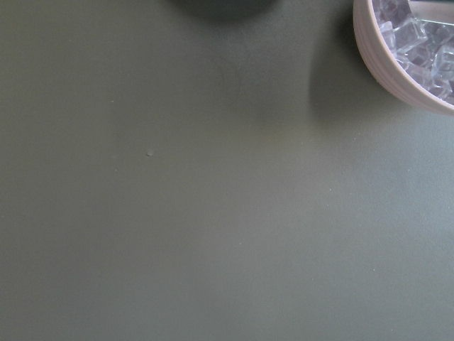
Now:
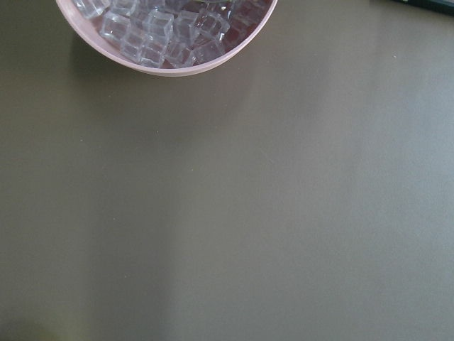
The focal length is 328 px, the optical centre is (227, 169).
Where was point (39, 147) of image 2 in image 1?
[288, 202]
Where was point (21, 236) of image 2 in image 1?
[280, 300]
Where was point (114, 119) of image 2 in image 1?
[363, 163]
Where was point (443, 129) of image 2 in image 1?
out of view
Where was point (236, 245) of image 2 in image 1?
out of view
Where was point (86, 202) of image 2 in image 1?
[344, 256]
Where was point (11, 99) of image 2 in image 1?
[253, 154]
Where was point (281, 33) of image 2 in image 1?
out of view
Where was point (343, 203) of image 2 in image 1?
out of view
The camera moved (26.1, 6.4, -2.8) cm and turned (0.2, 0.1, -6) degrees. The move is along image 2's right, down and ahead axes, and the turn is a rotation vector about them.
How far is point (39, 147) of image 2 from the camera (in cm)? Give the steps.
In image 1: (288, 202)
Lens distortion: small
Without the rotation = (288, 202) rotated by (-0.2, -0.1, 6) degrees = (284, 209)
Shift in x = 284 - 39 = 245 px
Pixels from centre = 284 - 227 = 57 px
Depth = (focal length * move right - pixels from centre * move ahead) / shift = (328 * 26.1 - 57 * (-2.8)) / 245 = (8560.8 - (-159.6)) / 245 = 8720.4 / 245 = 35.6 cm
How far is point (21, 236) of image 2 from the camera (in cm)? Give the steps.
In image 1: (280, 300)
Lens distortion: small
Without the rotation = (280, 300) rotated by (-0.2, -0.1, 6) degrees = (265, 306)
Shift in x = 265 - 21 = 244 px
Pixels from centre = 265 - 227 = 38 px
Depth = (focal length * move right - pixels from centre * move ahead) / shift = (328 * 26.1 - 38 * (-2.8)) / 244 = (8560.8 - (-106.4)) / 244 = 8667.2 / 244 = 35.5 cm
